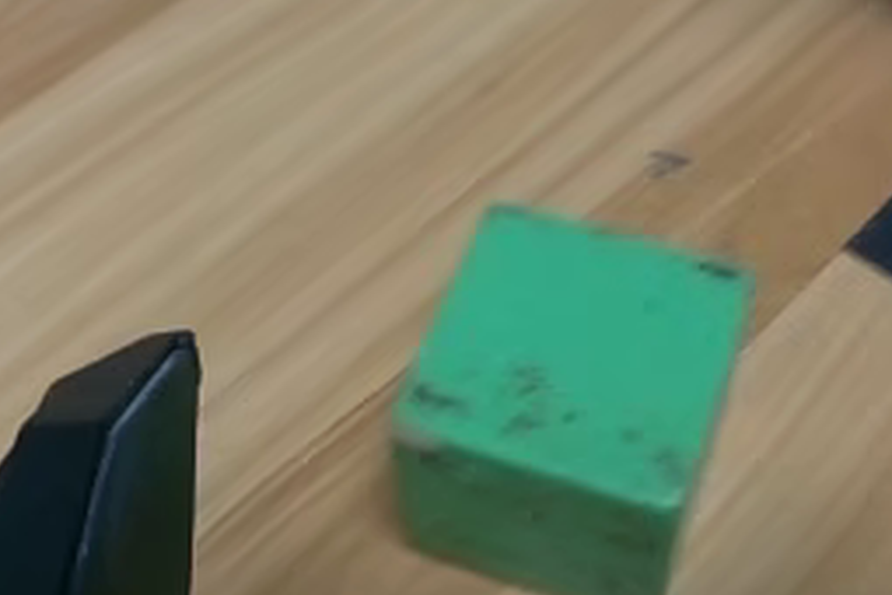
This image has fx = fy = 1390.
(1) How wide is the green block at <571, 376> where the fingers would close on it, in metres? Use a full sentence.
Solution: The true width of the green block at <571, 376> is 0.038 m.
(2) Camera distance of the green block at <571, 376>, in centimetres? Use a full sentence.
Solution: In this image, the depth of the green block at <571, 376> is roughly 17.4 cm.
